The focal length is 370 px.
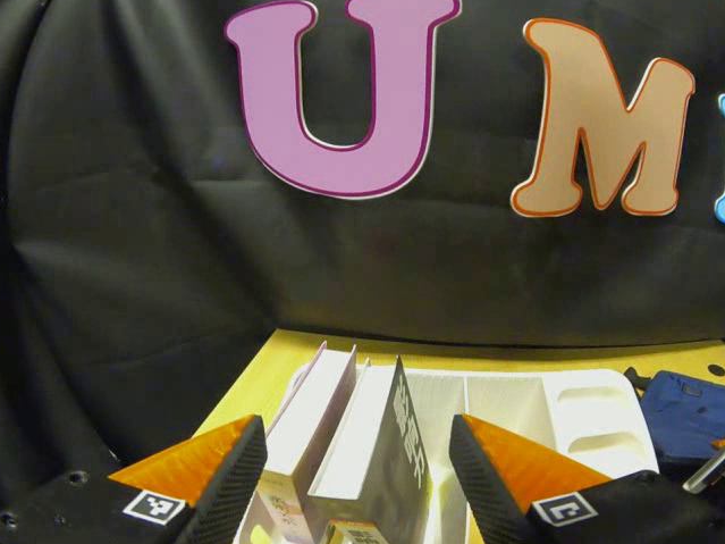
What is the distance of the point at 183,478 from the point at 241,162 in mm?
506

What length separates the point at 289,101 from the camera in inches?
17.06

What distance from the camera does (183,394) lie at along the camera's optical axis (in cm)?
61.9

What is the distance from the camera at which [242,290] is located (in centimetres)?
66.5

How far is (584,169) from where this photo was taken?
0.41 m

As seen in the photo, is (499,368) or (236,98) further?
(499,368)

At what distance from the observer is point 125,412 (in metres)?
0.53

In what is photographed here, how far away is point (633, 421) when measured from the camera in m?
0.25

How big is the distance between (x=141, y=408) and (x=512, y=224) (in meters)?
0.74

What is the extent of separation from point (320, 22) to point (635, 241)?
59.3 centimetres

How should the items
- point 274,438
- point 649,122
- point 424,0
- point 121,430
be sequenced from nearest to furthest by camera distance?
1. point 274,438
2. point 424,0
3. point 649,122
4. point 121,430

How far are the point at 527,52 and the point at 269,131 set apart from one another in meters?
0.37

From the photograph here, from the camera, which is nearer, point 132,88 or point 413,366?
point 132,88

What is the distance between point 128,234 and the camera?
0.52 m

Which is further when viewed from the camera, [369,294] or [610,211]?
[369,294]

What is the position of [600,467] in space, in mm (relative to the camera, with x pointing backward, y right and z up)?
(-225, 210, -199)

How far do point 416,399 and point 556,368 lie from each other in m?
0.39

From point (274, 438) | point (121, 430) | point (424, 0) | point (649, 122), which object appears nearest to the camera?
point (274, 438)

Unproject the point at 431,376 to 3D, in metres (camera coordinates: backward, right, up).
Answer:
(-0.332, 0.066, -0.115)

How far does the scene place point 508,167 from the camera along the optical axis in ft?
1.41

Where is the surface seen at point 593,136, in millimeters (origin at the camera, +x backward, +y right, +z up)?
(-380, 308, 201)

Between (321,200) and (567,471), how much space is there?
0.48 meters

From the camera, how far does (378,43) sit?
33.6 centimetres
